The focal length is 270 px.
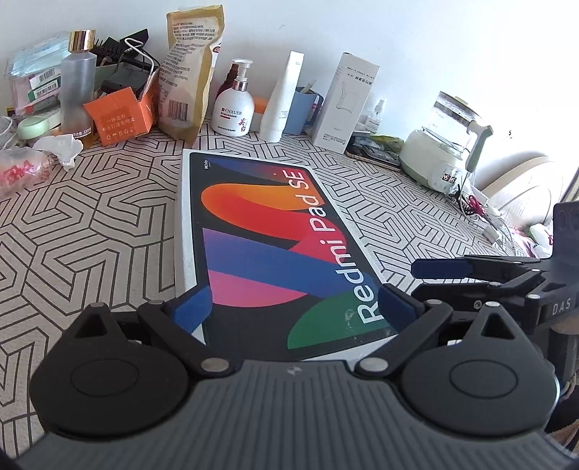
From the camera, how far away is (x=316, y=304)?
0.638 ft

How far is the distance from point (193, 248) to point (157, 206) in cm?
11.5

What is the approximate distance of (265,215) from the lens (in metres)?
0.258

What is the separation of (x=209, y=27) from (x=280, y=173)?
246 mm

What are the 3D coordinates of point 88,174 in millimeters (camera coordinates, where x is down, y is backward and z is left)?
(-63, -274, 267)

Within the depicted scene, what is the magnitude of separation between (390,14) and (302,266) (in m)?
0.646

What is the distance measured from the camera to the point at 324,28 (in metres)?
0.487

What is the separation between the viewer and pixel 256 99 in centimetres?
49.7

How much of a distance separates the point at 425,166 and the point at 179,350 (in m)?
0.642

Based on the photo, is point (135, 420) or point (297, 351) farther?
point (297, 351)

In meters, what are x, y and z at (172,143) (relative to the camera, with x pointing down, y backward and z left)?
(-0.131, -0.398, 0.197)

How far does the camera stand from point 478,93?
68.1cm

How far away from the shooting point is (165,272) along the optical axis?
0.708 feet

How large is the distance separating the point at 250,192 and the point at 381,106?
52.6 cm

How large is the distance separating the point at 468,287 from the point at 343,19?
2.012 feet

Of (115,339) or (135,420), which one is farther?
(115,339)

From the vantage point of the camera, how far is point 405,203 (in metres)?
0.496

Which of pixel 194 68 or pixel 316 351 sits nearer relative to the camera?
pixel 316 351

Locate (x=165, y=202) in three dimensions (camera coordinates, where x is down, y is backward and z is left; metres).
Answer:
(-0.024, -0.283, 0.145)

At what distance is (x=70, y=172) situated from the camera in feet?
0.866

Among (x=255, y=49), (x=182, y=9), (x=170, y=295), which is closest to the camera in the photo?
(x=170, y=295)

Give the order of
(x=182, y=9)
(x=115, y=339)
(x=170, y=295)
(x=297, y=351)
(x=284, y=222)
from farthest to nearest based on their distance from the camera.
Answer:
(x=182, y=9) → (x=284, y=222) → (x=170, y=295) → (x=297, y=351) → (x=115, y=339)

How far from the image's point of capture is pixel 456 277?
8.28 inches
